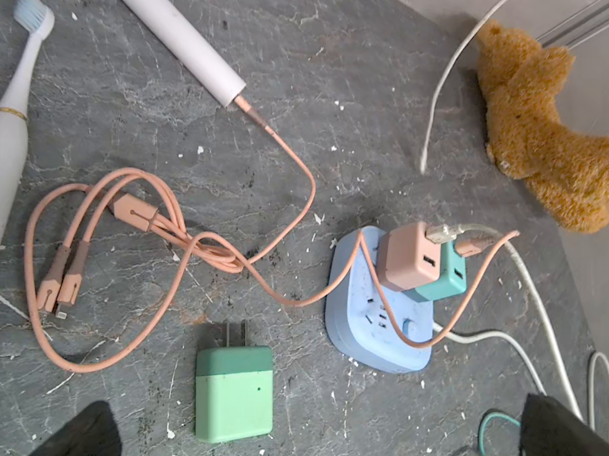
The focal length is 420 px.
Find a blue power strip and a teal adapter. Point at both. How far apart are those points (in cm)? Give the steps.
Blue power strip: at (363, 337), depth: about 30.3 cm
Teal adapter: at (450, 285), depth: about 31.4 cm
Offset across the image: about 7.4 cm
Depth offset = 31.4 - 30.3 = 1.1 cm
Straight-line distance = sqrt(offset across the image^2 + depth offset^2) = sqrt(7.4^2 + 1.1^2) = 7.5 cm
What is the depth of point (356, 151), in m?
0.42
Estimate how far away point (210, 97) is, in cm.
32.7
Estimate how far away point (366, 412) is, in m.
0.32
